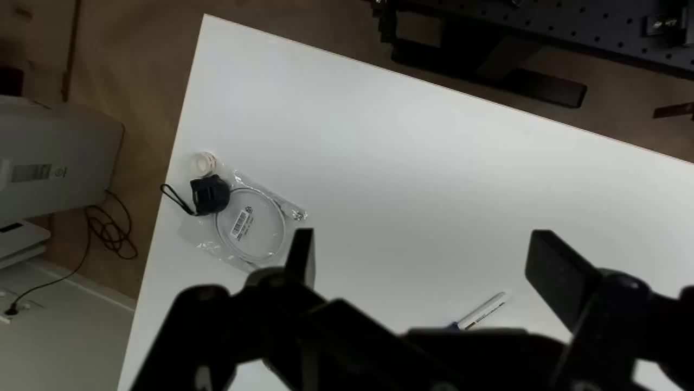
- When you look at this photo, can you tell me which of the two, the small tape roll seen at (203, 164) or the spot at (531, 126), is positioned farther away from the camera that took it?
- That's the small tape roll seen at (203, 164).
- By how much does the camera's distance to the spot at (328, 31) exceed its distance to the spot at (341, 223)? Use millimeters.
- It's 842 millimetres farther away.
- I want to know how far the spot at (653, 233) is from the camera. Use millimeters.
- The depth is 591 millimetres.
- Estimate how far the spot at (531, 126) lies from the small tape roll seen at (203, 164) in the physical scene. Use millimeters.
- Somewhere around 536 millimetres.
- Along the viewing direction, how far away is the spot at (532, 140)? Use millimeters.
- The depth is 601 millimetres.
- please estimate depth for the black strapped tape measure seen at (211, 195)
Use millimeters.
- Somewhere near 651 millimetres.
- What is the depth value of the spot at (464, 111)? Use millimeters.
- 611 millimetres, roughly.
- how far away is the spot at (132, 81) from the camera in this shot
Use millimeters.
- Roughly 1720 millimetres from the viewpoint.
